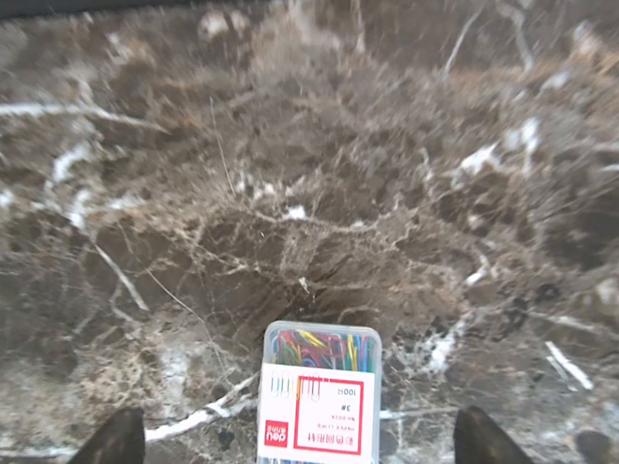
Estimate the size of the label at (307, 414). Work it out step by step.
Physical span ≈ 4.9 cm
Opposite edges: (259, 410), (375, 421)
Apparent span = √((375 - 259)² + (421 - 410)²) = 117 px
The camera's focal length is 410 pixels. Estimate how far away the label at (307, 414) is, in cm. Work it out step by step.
Distance = focal length · physical span / apparent span = 410 · 4.9 / 117 = 17.2 cm
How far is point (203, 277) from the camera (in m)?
0.208
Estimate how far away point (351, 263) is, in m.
0.204
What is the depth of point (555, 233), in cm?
20.0
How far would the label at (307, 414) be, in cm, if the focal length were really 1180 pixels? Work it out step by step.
Distance = focal length · physical span / apparent span = 1180 · 4.9 / 117 = 49.4 cm
